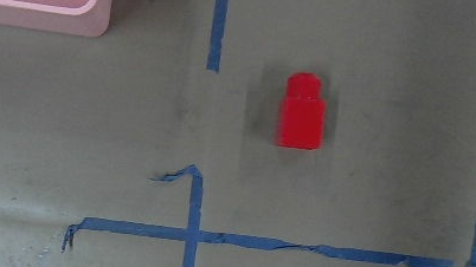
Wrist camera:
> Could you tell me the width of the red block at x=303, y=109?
3.3 cm
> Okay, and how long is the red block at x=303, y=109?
6.0 cm
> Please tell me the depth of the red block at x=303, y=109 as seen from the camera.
41.8 cm
